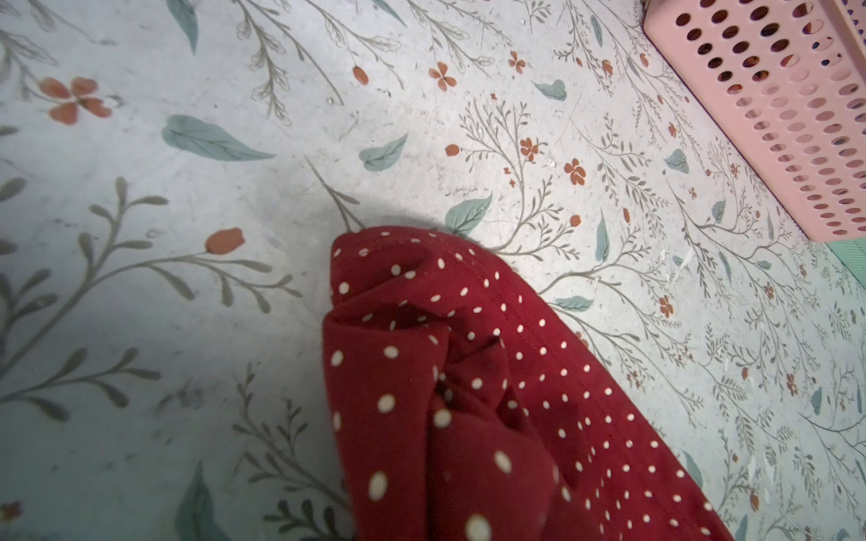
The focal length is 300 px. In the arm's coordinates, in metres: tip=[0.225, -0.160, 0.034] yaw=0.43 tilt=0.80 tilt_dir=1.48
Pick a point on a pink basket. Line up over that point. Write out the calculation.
Pink basket: at (768, 61)
Going straight down, the gripper lands at: (405, 423)
Error right in the picture ≈ 0.258 m
Error up in the picture ≈ 0.214 m
Picture right, in the arm's axes = (cos(yaw), sin(yaw)) = (cos(0.43), sin(0.43)) = (0.909, 0.417)
Picture up, in the arm's axes = (-sin(yaw), cos(yaw)) = (-0.417, 0.909)
Move = error right × picture right + error up × picture up = 0.258 × (0.909, 0.417) + 0.214 × (-0.417, 0.909) = (0.145, 0.302) m
Target = tip + move = (0.225, -0.160) + (0.145, 0.302) = (0.370, 0.142) m
Length of the move = √(0.145² + 0.302²) = 0.335 m
Already lined up (within 0.02 m)? 0.335 ≥ 0.02, so no
